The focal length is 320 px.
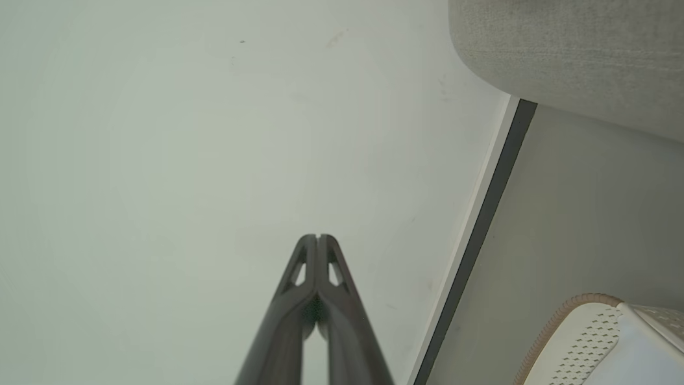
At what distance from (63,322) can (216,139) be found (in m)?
0.686

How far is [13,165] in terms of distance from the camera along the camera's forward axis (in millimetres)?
582

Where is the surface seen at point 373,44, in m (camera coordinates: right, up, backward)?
(0.054, 0.270, -0.606)

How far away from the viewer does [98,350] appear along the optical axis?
2.620ft

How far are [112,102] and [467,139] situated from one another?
71.4 cm

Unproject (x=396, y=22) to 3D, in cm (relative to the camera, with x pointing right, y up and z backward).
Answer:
(9.4, 30.4, -59.6)

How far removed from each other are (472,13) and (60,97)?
69.2 cm

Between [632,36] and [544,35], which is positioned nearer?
[632,36]

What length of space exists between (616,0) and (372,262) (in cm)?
68.7

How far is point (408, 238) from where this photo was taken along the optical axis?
30.86 inches

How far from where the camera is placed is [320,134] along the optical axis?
0.656 m

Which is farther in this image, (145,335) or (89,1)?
(145,335)

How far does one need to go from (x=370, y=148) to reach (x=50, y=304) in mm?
896

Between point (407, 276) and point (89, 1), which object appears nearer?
point (89, 1)

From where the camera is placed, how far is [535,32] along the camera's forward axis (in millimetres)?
244

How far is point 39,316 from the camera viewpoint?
728 millimetres

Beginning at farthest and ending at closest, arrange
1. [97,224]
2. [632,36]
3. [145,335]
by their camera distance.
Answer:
[145,335] → [97,224] → [632,36]

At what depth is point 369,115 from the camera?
25.75 inches

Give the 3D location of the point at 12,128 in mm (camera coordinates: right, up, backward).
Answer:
(-642, 129, -556)

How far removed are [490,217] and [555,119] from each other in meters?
0.255

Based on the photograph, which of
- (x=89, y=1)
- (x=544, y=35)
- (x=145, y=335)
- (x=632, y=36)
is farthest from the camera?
(x=145, y=335)

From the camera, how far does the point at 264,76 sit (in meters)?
0.600

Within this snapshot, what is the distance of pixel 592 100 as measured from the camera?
0.789 ft
